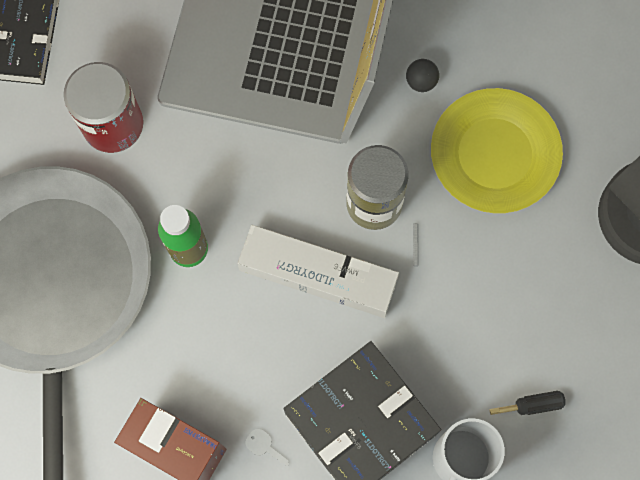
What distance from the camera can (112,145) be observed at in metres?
1.421

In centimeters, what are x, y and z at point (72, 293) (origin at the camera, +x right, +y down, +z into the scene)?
(-28.6, 6.2, 140.6)

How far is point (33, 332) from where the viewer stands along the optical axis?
1395 millimetres

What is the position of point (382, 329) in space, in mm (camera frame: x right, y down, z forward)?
(72, 103, 1396)

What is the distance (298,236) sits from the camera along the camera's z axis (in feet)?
4.672

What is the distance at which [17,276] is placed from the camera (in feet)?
4.629

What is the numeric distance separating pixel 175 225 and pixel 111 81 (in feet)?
0.626

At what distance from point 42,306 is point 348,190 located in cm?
37.9

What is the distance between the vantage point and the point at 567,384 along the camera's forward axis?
1379mm

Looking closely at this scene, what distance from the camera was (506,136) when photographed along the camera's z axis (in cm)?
144.8

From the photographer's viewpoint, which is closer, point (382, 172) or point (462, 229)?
point (382, 172)

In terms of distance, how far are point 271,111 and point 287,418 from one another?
0.363 metres

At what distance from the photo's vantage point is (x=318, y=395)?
1.302 meters

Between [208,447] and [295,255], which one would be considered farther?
[295,255]

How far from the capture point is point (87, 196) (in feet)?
4.664

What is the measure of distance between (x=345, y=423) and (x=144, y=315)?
0.276 metres
